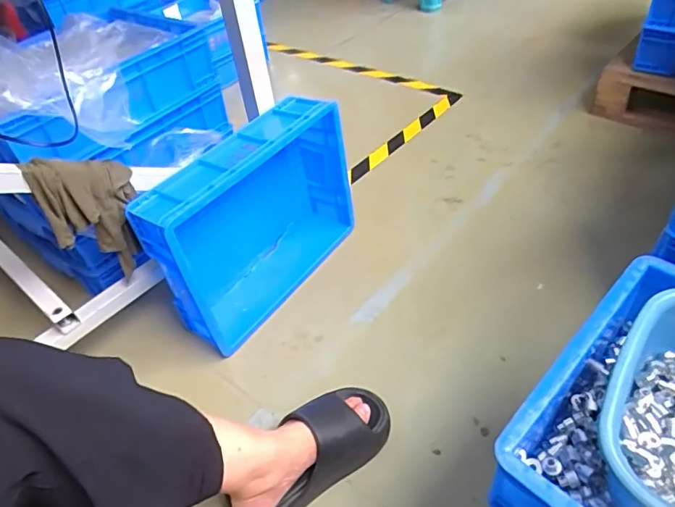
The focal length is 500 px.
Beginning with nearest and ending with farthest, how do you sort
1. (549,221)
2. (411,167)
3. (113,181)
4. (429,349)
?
(113,181)
(429,349)
(549,221)
(411,167)

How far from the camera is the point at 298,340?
0.905 meters

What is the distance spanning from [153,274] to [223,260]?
138mm

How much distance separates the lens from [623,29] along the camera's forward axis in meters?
1.595

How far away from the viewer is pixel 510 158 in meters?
1.252

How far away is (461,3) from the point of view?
1959 millimetres

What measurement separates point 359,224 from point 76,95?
588mm

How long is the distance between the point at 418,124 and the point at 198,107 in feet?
2.129

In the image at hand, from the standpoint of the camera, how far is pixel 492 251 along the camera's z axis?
3.283 feet

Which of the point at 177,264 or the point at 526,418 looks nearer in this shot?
the point at 526,418

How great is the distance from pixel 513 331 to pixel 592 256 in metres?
0.262

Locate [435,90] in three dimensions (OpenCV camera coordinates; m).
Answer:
(0.290, -0.482, 1.469)

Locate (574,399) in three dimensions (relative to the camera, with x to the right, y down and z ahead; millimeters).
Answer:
(253, 155, 530)

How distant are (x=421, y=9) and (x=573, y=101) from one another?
857 mm

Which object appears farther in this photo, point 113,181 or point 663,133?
point 663,133

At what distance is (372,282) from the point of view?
3.253ft

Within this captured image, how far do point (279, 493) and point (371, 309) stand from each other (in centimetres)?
38.3

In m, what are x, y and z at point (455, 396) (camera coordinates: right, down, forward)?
(0.187, 0.228, 0.792)

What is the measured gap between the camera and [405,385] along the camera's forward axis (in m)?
0.814

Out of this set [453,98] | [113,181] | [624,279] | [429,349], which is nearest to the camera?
[624,279]

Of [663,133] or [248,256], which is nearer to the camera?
[248,256]

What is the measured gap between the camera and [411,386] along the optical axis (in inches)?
32.01

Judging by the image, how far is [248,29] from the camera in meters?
1.121
